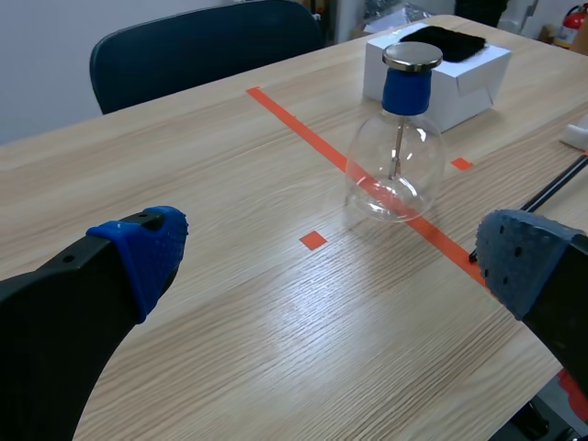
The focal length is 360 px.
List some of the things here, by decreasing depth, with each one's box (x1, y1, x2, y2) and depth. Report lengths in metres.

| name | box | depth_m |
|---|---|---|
| white object | [553, 25, 579, 49] | 2.455 |
| white object | [364, 9, 407, 33] | 2.216 |
| dark blue chair | [90, 0, 323, 114] | 0.583 |
| black cloth | [401, 26, 486, 62] | 0.464 |
| white cardboard box | [364, 23, 512, 131] | 0.447 |
| black stick | [469, 154, 588, 264] | 0.377 |
| clear glass jar | [345, 42, 445, 221] | 0.319 |

